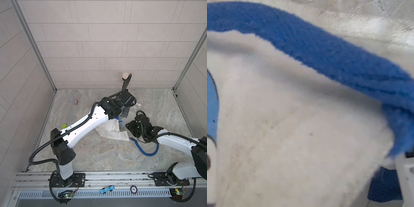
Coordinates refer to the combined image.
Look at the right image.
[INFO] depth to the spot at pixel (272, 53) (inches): 5.1
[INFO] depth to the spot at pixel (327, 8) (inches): 16.1
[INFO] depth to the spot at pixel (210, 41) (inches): 5.5
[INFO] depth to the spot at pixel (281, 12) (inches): 5.2
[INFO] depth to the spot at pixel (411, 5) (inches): 17.4
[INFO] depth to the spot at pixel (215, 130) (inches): 4.7
